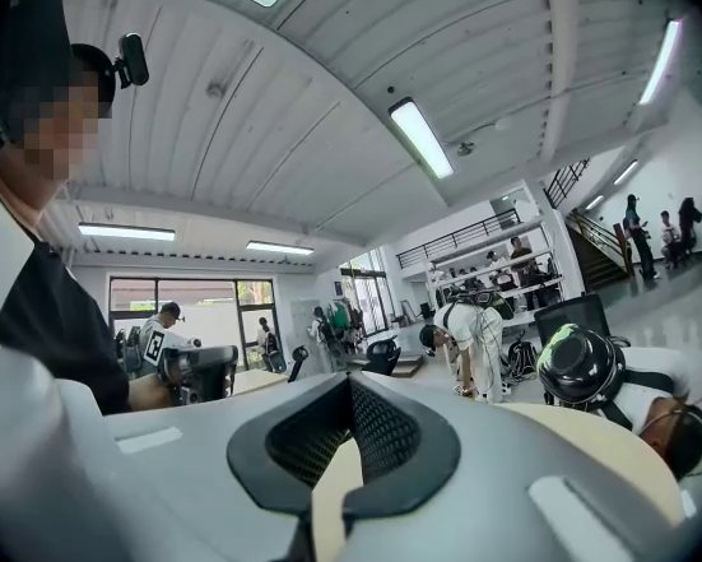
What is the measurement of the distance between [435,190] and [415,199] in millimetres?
556

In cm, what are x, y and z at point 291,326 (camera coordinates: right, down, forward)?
(-134.1, 103.2, 413.8)

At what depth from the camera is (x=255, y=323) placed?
4.165 m

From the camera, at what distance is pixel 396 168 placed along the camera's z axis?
2219 millimetres

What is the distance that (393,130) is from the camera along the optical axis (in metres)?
1.507

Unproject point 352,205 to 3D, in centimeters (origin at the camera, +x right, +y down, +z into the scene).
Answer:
(2.1, -115.7, 283.8)

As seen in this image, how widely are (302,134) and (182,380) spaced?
6.420ft

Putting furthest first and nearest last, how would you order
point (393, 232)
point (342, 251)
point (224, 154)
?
point (342, 251) > point (393, 232) > point (224, 154)

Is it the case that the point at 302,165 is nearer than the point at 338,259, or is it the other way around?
the point at 302,165

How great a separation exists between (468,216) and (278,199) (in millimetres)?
8378

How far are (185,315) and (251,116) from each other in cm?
381.4

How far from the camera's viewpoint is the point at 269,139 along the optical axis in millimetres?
1431

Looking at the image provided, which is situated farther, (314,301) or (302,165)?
(314,301)

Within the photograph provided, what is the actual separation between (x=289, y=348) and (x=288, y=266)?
6.771 feet

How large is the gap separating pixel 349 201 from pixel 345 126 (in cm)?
132.0

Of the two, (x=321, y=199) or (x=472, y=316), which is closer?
(x=472, y=316)

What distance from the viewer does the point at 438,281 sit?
9.455 ft

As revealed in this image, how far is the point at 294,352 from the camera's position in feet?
7.148

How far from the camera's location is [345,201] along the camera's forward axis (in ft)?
9.098

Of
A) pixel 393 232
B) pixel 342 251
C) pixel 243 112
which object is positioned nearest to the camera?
pixel 243 112

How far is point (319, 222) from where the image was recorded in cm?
321.1

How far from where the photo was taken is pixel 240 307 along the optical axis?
4001mm

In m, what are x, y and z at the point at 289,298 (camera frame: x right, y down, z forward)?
(-1.542, 0.452, 4.702)
